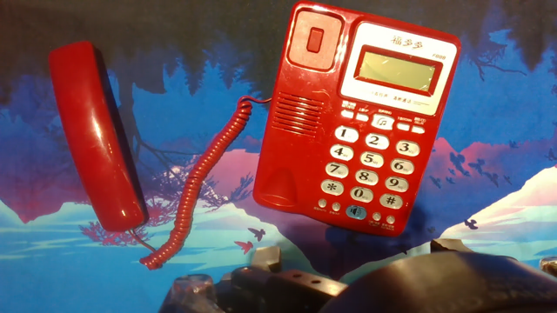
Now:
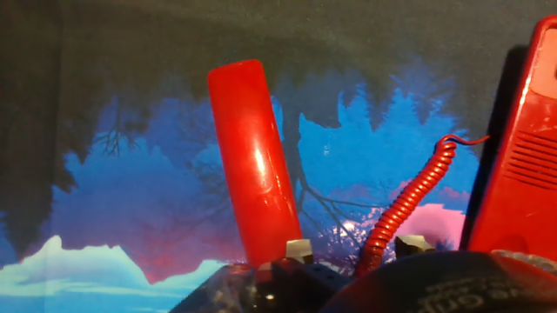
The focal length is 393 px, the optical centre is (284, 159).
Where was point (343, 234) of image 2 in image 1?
[171, 176]
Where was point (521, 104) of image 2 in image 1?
[281, 71]
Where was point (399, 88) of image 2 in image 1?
[209, 60]
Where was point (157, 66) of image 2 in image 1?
[13, 48]
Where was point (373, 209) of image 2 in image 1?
[194, 156]
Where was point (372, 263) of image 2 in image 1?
[188, 195]
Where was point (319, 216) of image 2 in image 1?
[153, 164]
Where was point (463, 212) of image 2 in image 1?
[259, 154]
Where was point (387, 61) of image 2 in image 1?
[199, 38]
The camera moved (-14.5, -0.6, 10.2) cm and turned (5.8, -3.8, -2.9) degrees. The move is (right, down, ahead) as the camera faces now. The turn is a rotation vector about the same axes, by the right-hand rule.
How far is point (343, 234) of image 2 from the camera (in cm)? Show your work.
Same point in image 1: (171, 176)
Lens distortion: small
Without the rotation = (171, 176) rotated by (-5.8, 3.8, 2.9) degrees = (196, 210)
Shift in x = 196 − 343 = -147 px
Pixels from centre = 196 − 284 = -88 px
Depth = (focal length × move right − pixels from centre × move ahead) / shift = (393 × (-14.5) − (-88) × 10.2) / (-147) = (-5698.5 − (-897.6)) / (-147) = -4800.9 / (-147) = 32.7 cm
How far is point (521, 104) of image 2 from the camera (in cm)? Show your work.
Same point in image 1: (281, 71)
Lens distortion: small
Without the rotation = (281, 71) rotated by (-5.8, 3.8, 2.9) degrees = (310, 112)
Shift in x = 310 − 521 = -211 px
Pixels from centre = 310 − 284 = 26 px
Depth = (focal length × move right − pixels from centre × move ahead) / shift = (393 × (-14.5) − 26 × 10.2) / (-211) = (-5698.5 − 265.2) / (-211) = -5963.7 / (-211) = 28.3 cm
